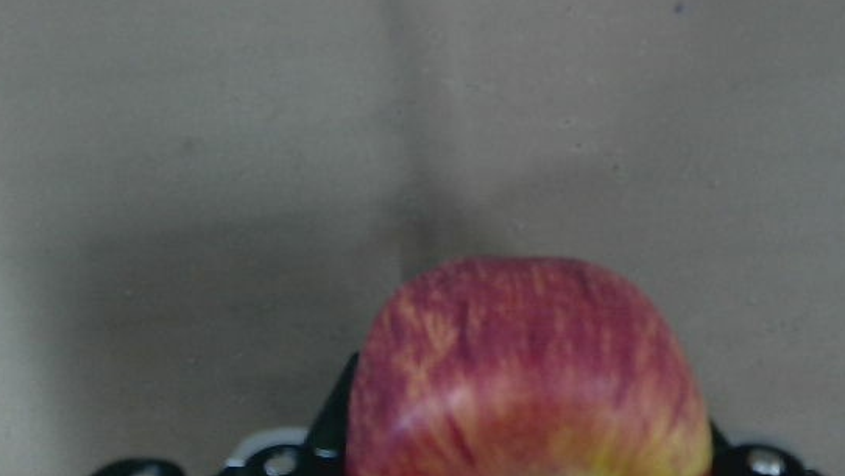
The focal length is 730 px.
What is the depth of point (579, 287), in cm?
11.4
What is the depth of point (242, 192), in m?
0.157
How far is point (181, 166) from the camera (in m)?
0.156
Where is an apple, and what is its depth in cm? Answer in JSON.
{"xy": [524, 397], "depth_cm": 10.1}
